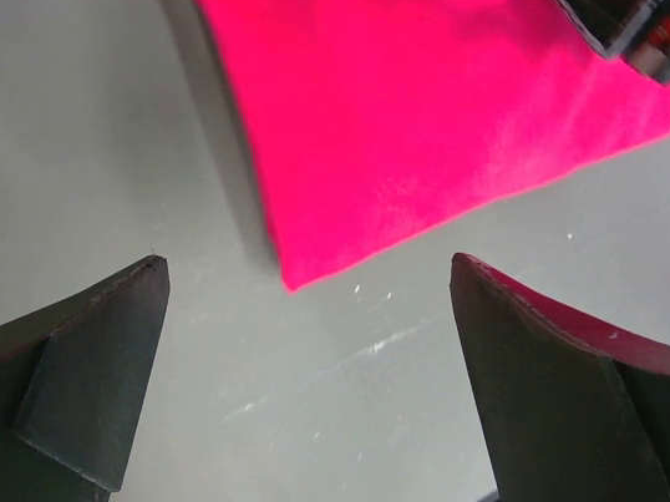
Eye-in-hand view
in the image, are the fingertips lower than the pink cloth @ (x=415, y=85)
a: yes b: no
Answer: a
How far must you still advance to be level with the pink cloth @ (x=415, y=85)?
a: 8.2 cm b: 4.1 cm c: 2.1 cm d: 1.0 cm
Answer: a
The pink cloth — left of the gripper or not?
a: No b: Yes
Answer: a
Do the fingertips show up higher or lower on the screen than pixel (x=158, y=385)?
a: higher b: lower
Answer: a
